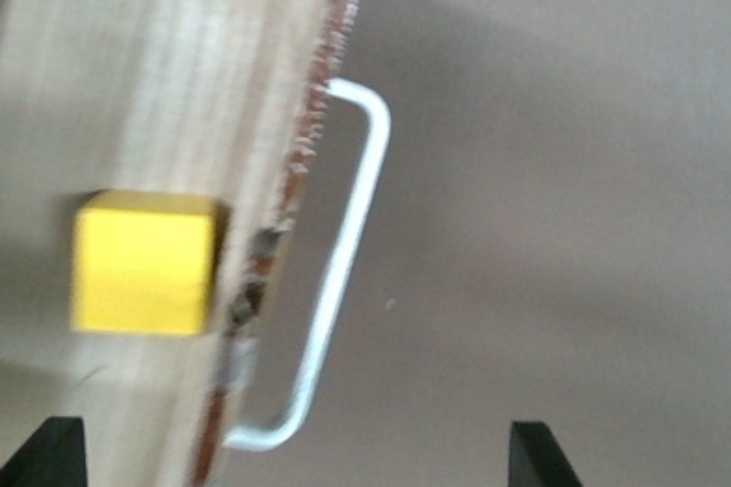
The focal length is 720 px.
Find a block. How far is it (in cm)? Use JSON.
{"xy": [142, 264], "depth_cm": 28.2}
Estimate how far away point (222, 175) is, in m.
0.319
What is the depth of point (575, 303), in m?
0.483
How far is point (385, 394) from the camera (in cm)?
48.0
